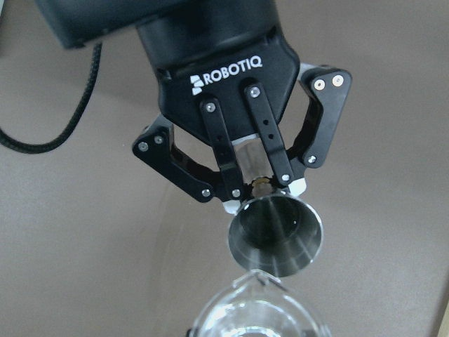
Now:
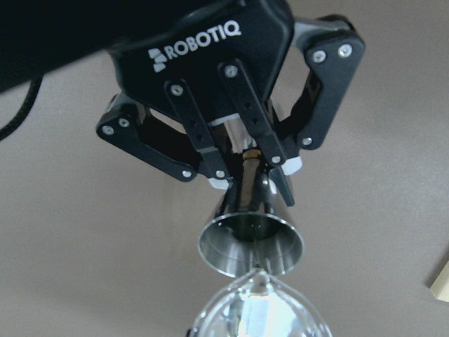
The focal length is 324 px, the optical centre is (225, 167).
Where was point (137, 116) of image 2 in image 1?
[169, 137]
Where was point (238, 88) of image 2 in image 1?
[260, 106]
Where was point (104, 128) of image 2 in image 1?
[140, 144]
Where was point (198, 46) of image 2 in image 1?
[230, 74]
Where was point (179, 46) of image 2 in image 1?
[215, 74]
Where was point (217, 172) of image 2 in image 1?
[234, 191]
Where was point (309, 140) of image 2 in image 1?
[313, 158]
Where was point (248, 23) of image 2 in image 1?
[267, 58]
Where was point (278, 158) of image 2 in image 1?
[287, 176]
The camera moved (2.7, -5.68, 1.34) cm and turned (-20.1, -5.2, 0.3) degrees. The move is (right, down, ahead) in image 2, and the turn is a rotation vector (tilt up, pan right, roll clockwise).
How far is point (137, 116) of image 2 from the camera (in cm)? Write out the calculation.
In image 1: (169, 137)
Lens distortion: small
With the camera's turn undone = (169, 137) rotated by (20.1, 5.2, -0.3) degrees = (195, 15)
Disparity in y = 15 - 116 = -101 px
Pixels from centre = 15 - 167 = -152 px
Depth = (focal length · move down - pixels from centre · move ahead) / disparity = (324 · (-5.68) - (-152) · 1.34) / (-101) = (-1840.32 - (-203.68)) / (-101) = -1636.64 / (-101) = 16.2 cm
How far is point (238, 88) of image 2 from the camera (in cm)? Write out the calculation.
In image 1: (260, 106)
Lens distortion: small
With the camera's turn undone = (260, 106) rotated by (20.1, 5.2, -0.3) degrees = (297, -28)
Disparity in y = -28 - 88 = -116 px
Pixels from centre = -28 - 167 = -195 px
Depth = (focal length · move down - pixels from centre · move ahead) / disparity = (324 · (-5.68) - (-195) · 1.34) / (-116) = (-1840.32 - (-261.3)) / (-116) = -1579.02 / (-116) = 13.6 cm
